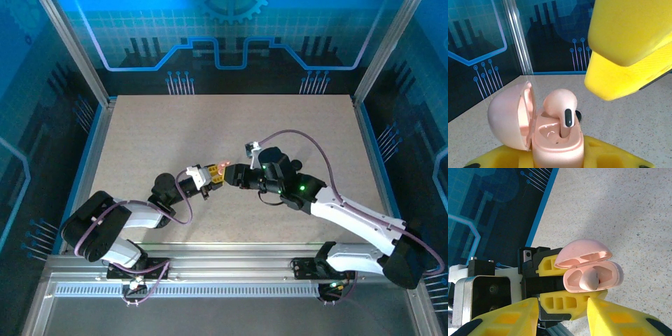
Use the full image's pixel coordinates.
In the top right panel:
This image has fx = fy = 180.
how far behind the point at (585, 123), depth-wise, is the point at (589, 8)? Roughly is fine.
23 cm.
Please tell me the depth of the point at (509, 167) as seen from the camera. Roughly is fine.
7 cm.
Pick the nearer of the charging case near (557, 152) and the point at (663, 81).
The charging case near (557, 152).
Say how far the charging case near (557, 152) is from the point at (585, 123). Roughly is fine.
38 cm.
